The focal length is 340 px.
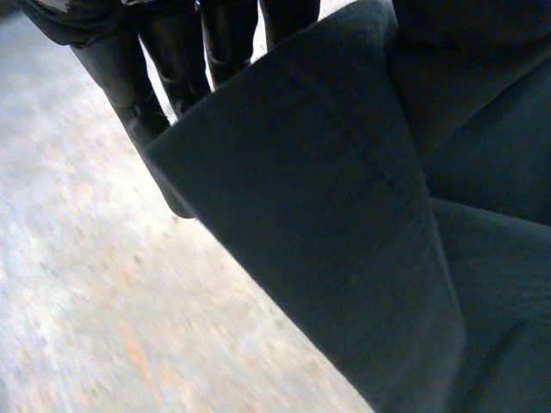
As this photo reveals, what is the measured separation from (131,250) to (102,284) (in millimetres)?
75

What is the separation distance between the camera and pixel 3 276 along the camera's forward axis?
63.2cm

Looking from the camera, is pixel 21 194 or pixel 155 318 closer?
pixel 155 318

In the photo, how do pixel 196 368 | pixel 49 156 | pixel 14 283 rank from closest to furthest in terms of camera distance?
1. pixel 196 368
2. pixel 14 283
3. pixel 49 156

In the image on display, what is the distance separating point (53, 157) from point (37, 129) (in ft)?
0.388

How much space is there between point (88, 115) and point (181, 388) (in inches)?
26.56

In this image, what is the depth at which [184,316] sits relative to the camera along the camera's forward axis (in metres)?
0.566

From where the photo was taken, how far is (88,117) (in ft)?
2.701

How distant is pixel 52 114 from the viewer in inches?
33.06

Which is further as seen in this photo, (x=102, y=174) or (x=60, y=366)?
(x=102, y=174)

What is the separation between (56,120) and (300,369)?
2.654 ft

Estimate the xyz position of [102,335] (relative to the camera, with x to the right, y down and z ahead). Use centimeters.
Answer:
(-29.1, 21.1, 56.2)

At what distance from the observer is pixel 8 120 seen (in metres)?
0.843

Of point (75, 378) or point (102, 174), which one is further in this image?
point (102, 174)

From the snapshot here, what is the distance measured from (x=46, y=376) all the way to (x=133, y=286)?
18.6cm

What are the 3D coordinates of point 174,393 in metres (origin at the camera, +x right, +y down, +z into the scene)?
(-0.155, 0.280, 0.509)

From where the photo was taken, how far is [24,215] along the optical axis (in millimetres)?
696

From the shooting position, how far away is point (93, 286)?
0.606m

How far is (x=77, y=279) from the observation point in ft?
2.022

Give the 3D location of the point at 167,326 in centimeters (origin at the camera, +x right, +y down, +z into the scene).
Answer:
(-18.1, 19.5, 55.9)

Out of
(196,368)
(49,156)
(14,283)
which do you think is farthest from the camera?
(49,156)

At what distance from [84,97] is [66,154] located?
0.607 ft

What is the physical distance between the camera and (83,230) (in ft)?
2.184
